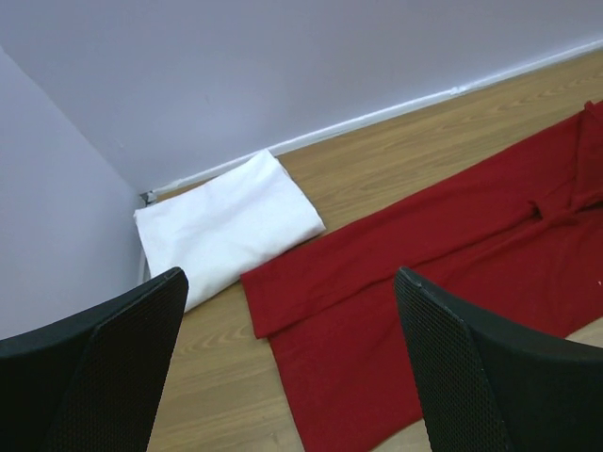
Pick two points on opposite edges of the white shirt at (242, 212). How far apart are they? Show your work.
Physical span: about 24.7 cm
Edges: (148, 269), (294, 182)
Span in the image = sqrt((294 - 148)^2 + (269 - 182)^2) = 170 px
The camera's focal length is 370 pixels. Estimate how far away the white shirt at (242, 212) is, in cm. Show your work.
Distance = focal length * physical span / span in the image = 370 * 24.7 / 170 = 53.8 cm
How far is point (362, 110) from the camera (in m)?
0.661
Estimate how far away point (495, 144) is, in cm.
54.8
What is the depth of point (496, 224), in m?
0.458
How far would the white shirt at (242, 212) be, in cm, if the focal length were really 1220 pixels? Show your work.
Distance = focal length * physical span / span in the image = 1220 * 24.7 / 170 = 177.3 cm
